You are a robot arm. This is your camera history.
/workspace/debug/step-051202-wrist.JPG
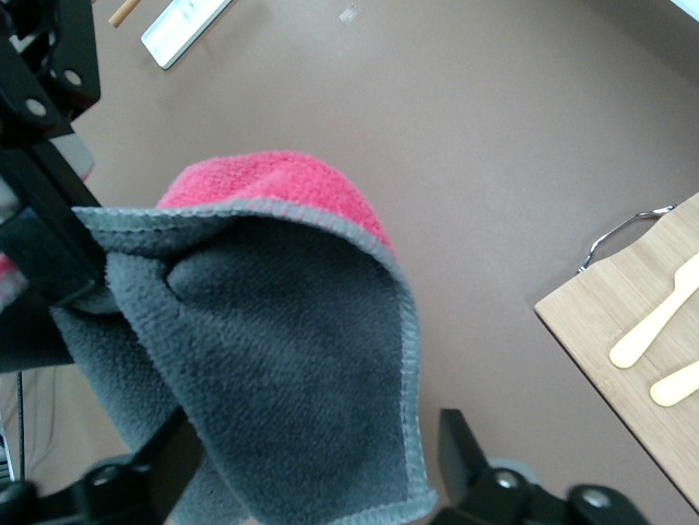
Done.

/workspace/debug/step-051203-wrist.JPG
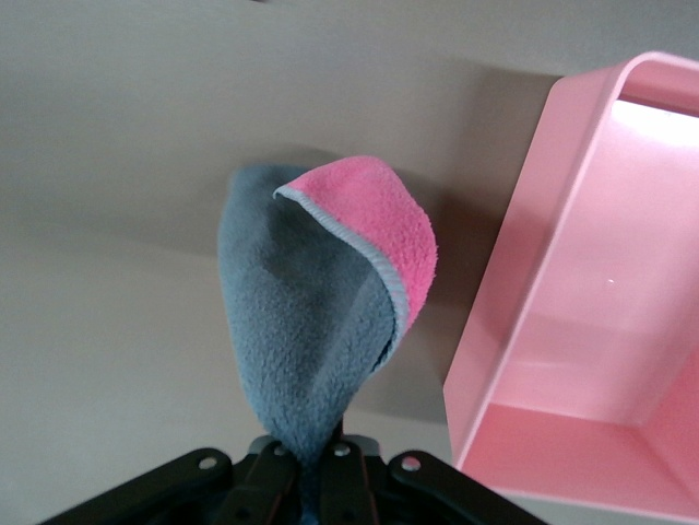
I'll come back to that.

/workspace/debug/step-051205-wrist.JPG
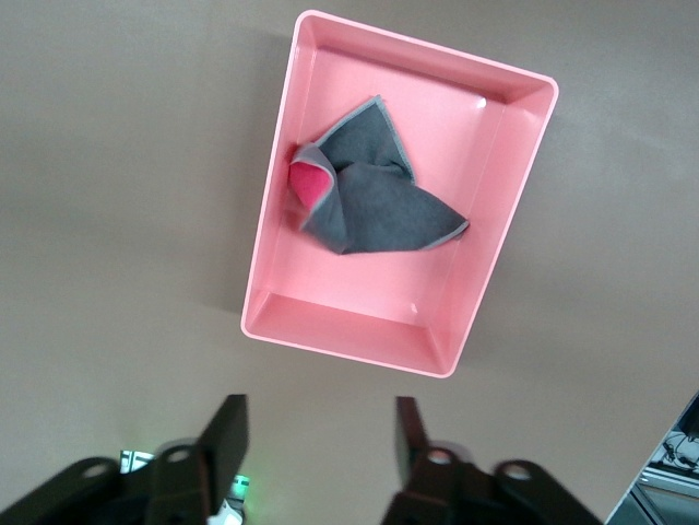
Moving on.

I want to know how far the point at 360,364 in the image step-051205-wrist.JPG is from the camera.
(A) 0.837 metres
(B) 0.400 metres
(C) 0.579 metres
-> C
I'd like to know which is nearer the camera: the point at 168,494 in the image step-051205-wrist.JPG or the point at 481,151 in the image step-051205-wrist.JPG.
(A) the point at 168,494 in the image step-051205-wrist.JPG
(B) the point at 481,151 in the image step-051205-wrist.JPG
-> A
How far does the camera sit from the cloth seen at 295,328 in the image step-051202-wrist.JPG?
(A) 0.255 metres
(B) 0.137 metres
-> B
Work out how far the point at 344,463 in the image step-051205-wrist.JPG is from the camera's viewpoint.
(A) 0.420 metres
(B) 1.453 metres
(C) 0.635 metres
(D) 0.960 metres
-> C
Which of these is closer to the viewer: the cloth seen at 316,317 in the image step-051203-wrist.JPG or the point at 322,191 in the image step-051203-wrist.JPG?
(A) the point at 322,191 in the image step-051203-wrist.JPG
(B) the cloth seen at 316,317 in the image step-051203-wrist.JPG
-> B
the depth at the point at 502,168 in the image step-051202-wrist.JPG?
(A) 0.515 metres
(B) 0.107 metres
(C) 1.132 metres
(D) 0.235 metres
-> A
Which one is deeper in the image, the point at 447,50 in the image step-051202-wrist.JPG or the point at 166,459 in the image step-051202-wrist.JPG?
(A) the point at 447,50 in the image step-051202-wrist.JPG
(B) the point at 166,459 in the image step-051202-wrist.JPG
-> A
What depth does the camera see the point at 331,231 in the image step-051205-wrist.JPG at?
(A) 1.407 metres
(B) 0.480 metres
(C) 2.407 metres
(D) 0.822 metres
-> B
